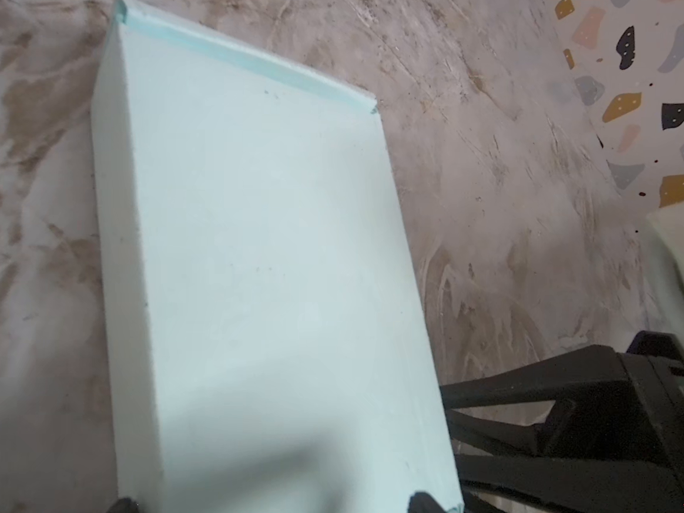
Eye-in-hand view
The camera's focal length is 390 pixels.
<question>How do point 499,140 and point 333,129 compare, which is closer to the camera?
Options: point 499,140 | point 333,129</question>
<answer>point 333,129</answer>
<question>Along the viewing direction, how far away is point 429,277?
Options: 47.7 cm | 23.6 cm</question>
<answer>23.6 cm</answer>
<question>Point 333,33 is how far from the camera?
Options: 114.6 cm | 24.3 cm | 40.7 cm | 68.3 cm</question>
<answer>24.3 cm</answer>
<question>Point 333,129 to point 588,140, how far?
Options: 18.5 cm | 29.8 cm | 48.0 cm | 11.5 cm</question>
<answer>48.0 cm</answer>
